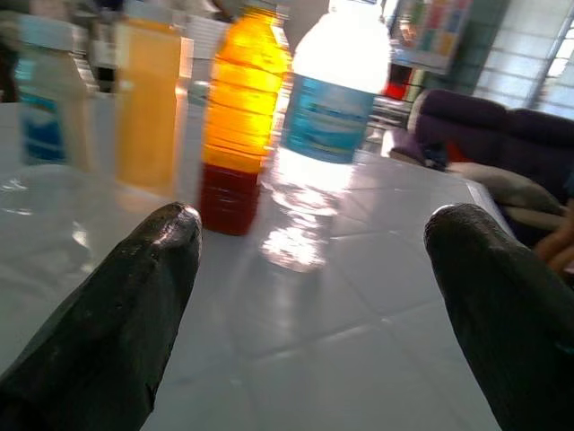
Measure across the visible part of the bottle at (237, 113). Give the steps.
Real span ≈ 5.5 cm
Opposite edges: (208, 107), (273, 122)
Span in pixels = √((273 − 208)² + (122 − 107)²) = 67 px
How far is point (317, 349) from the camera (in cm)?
22.2
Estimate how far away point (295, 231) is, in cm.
30.6
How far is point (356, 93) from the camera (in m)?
0.24
